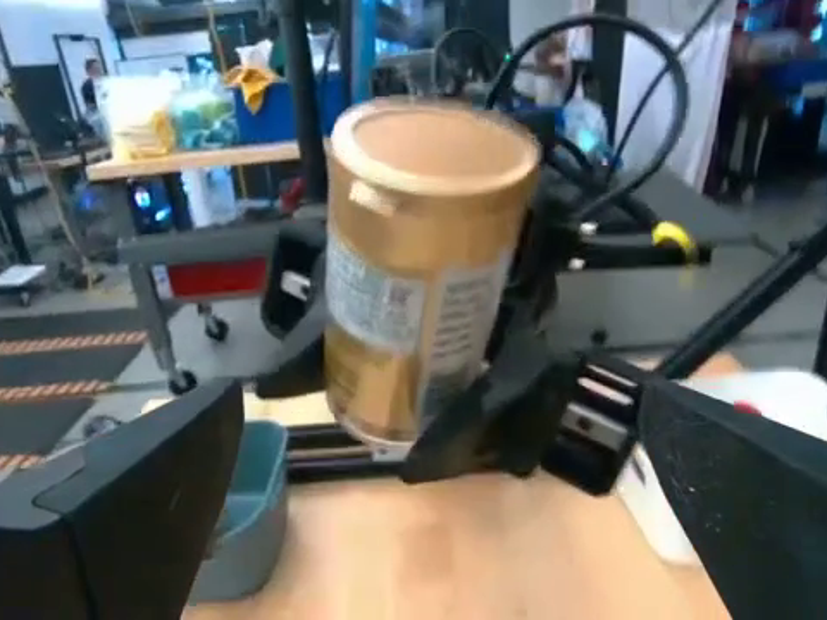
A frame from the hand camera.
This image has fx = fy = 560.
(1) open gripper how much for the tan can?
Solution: 2.0 in
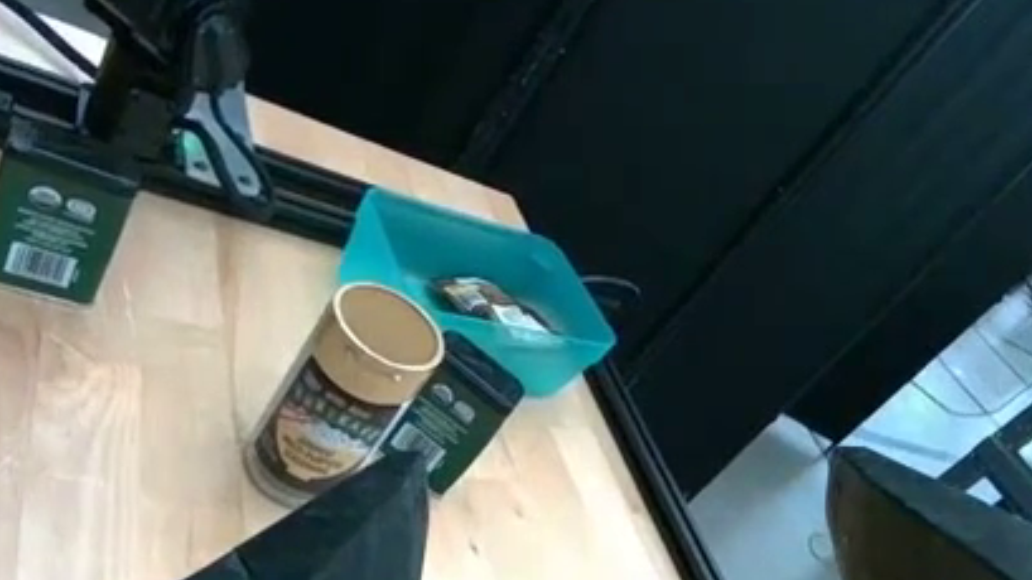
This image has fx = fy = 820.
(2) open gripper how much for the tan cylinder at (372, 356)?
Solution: 2.1 in
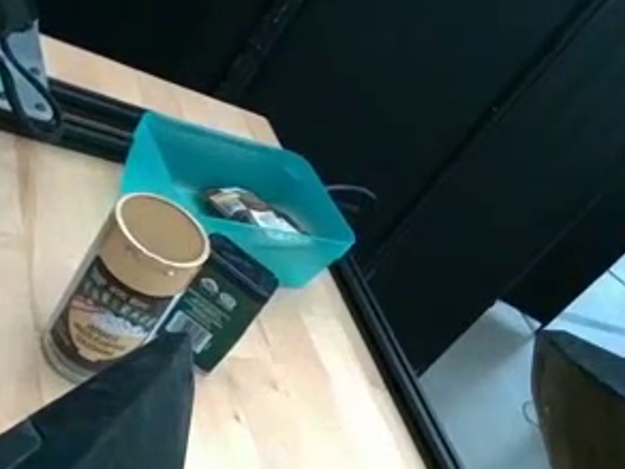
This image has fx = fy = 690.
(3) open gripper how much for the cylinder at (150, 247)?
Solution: 2.1 in
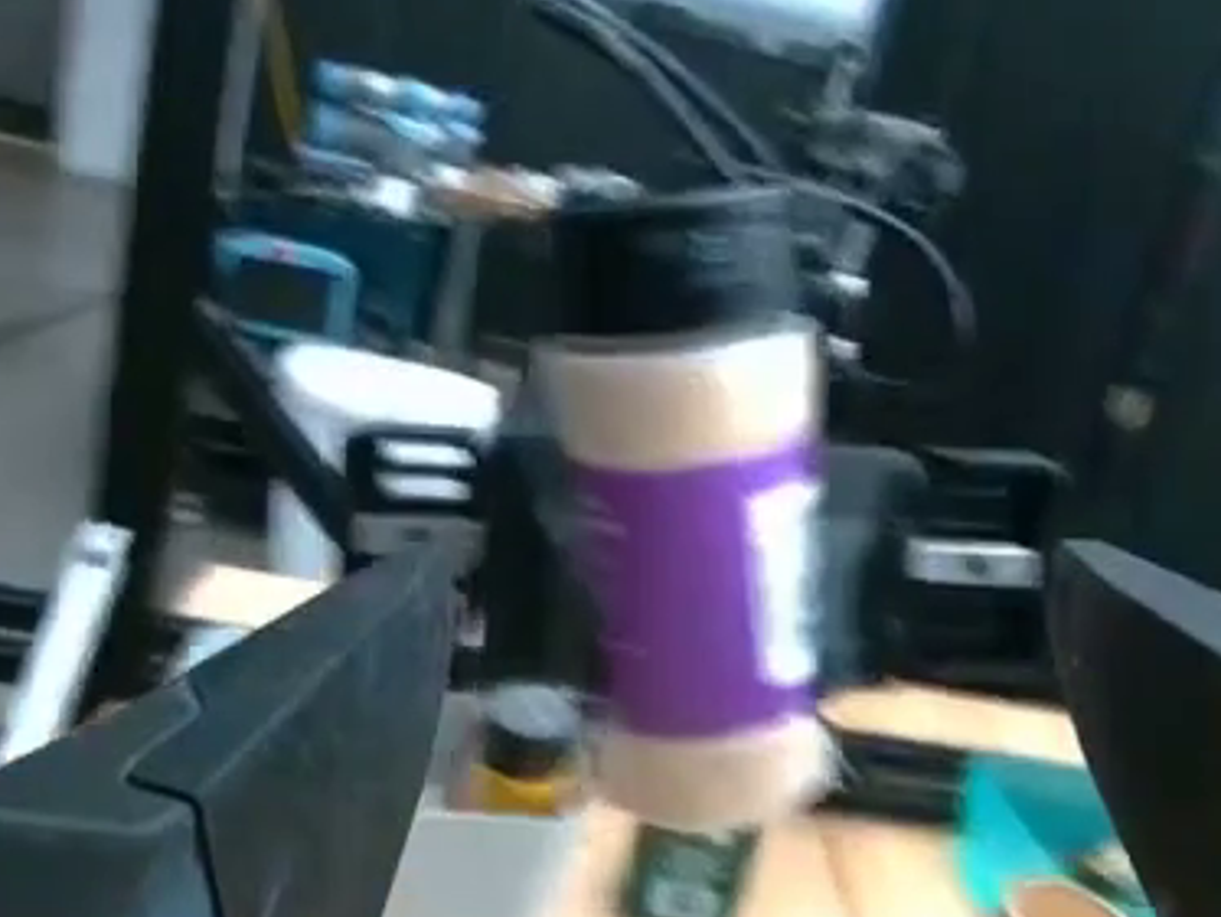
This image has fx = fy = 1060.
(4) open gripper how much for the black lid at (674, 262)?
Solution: 0.8 in
